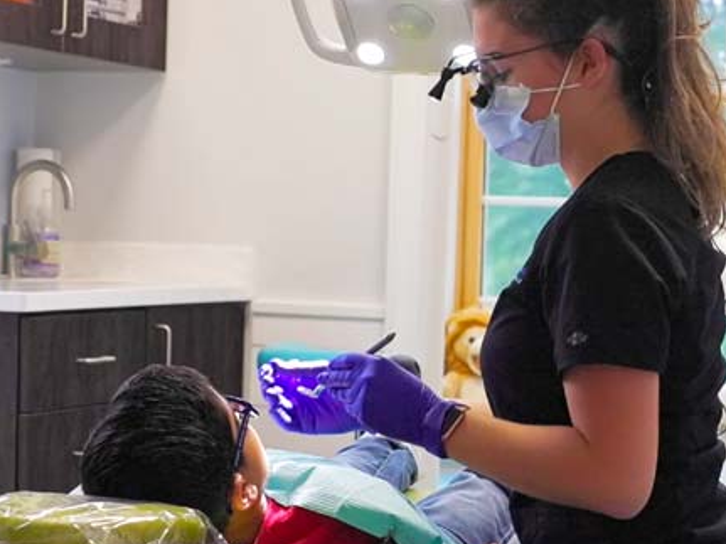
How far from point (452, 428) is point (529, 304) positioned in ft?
0.45

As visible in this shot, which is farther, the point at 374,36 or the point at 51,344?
the point at 51,344

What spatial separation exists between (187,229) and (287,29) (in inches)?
21.1

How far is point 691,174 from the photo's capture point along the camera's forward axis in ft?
5.41

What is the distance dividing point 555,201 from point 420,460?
0.69 metres

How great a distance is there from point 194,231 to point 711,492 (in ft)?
8.57

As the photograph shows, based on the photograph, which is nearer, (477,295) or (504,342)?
(504,342)

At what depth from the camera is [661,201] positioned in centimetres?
159

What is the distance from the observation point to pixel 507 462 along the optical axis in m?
1.54

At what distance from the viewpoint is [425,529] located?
1.68m

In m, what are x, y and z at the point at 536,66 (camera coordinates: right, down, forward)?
(0.17, -0.20, 1.68)

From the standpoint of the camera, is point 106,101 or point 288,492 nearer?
point 288,492

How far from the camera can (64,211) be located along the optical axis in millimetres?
4247

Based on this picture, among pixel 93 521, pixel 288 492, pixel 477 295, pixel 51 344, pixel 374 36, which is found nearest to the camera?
pixel 93 521

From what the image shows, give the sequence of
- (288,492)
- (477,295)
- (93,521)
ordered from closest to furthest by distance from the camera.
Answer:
(93,521) → (288,492) → (477,295)

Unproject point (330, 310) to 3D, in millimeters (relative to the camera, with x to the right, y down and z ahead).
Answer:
(-73, 90, 3976)

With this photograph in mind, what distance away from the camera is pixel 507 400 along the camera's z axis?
162 centimetres

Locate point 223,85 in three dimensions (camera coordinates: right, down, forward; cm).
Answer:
(-33, -44, 408)

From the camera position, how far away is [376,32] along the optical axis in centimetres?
220

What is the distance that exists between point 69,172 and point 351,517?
269cm

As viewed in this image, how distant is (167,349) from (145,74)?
2.55ft

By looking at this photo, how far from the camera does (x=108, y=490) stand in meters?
1.66

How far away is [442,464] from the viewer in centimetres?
356
